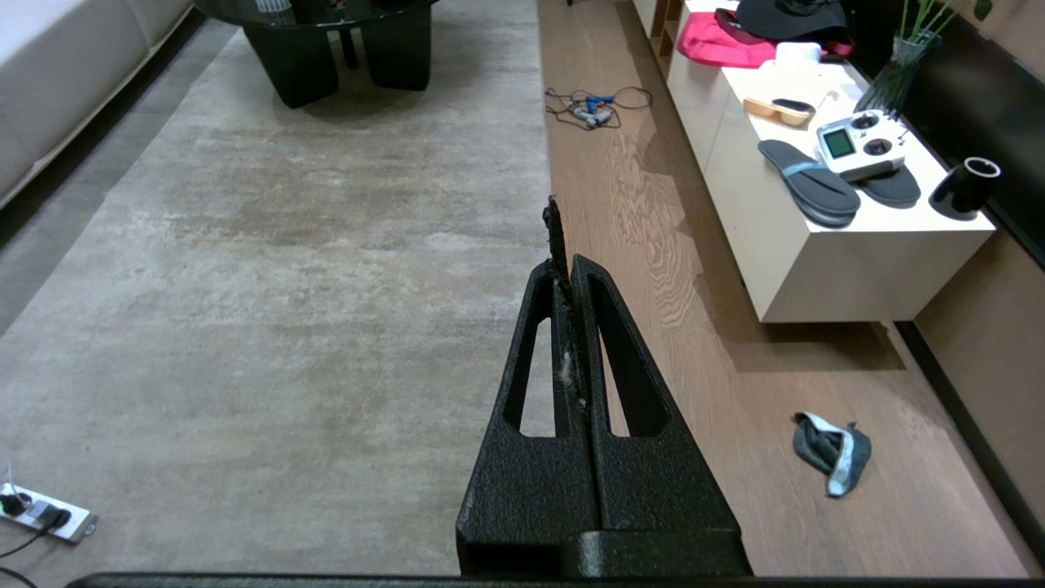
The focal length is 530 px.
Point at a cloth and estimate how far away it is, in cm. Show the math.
Location: (832, 452)
Edge pixels: (809, 463), (856, 427)
Apparent size = sqrt((856 - 809)^2 + (463 - 427)^2) = 59 px
Real size ≈ 12.7 cm
Distance = focal length * real size / apparent size = 530 * 12.7 / 59 = 114.1 cm
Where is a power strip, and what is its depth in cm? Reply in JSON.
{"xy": [40, 510], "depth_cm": 103.4}
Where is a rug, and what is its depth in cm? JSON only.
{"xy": [286, 269], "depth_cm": 148.6}
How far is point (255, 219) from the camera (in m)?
1.62
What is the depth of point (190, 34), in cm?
241.3
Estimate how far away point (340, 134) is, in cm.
191.5
